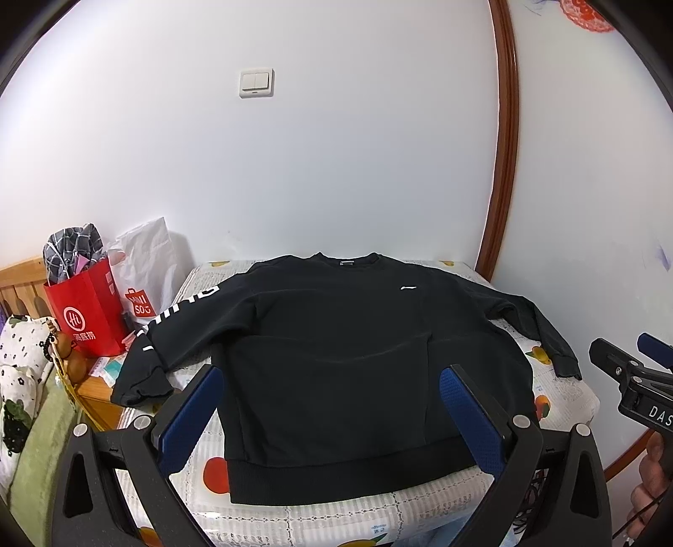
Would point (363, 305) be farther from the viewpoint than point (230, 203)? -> nope
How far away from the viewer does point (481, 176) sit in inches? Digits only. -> 28
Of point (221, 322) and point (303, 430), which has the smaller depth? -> point (303, 430)
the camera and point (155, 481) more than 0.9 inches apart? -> yep
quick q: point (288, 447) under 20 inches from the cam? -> yep
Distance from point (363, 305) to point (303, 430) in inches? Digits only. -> 13
